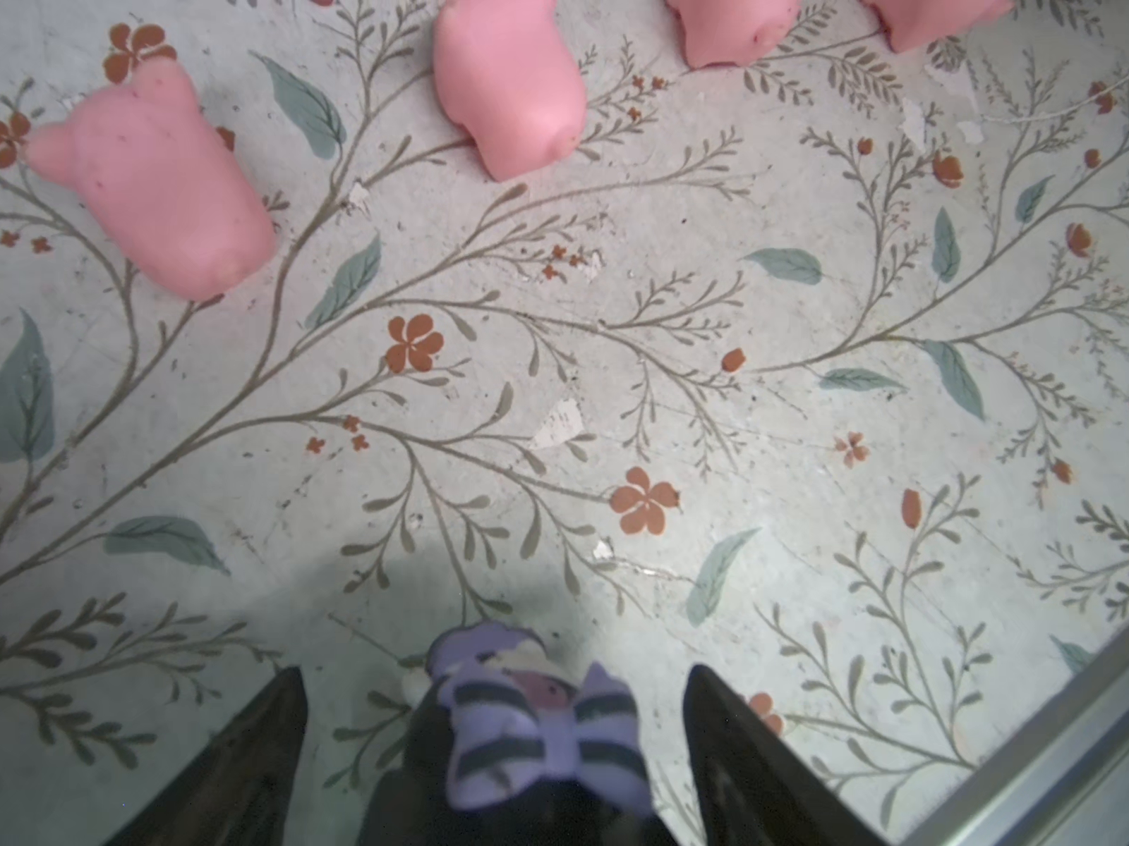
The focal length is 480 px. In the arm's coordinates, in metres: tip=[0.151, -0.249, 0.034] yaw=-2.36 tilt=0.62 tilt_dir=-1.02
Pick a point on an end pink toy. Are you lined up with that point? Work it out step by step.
End pink toy: pixel (137, 154)
Spot straight below the gripper: (490, 698)
Error right in the image ≈ -0.070 m
Error up in the image ≈ 0.100 m
Image right, in the arm's axes = (cos(yaw), sin(yaw)) = (cos(-2.36), sin(-2.36)) = (-0.710, -0.704)
Image up, in the arm's axes = (-sin(yaw), cos(yaw)) = (0.704, -0.710)
Move = error right × image right + error up × image up = -0.070 × (-0.710, -0.704) + 0.100 × (0.704, -0.710) = (0.120, -0.022) m
New position = tip + move = (0.151, -0.249) + (0.120, -0.022) = (0.271, -0.271) m
Distance to move = √(0.120² + (-0.022)²) = 0.122 m
Lined up (within 0.02 m)? 0.122 ≥ 0.02, so no
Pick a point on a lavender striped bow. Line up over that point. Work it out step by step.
Lavender striped bow: pixel (518, 744)
Spot straight below the gripper: (490, 698)
Error right in the image ≈ -0.001 m
Error up in the image ≈ 0.006 m (measured in the arm's xy plane; from this camera angle, the point appears below the landing spot)
Image right, in the arm's axes = (cos(yaw), sin(yaw)) = (cos(-2.36), sin(-2.36)) = (-0.710, -0.704)
Image up, in the arm's axes = (-sin(yaw), cos(yaw)) = (0.704, -0.710)
Move = error right × image right + error up × image up = -0.001 × (-0.710, -0.704) + 0.006 × (0.704, -0.710) = (0.005, -0.004) m
New position = tip + move = (0.151, -0.249) + (0.005, -0.004) = (0.156, -0.253) m
Distance to move = √(0.005² + (-0.004)²) = 0.006 m
Lined up already (within 0.02 m)? 0.006 < 0.02, so yes
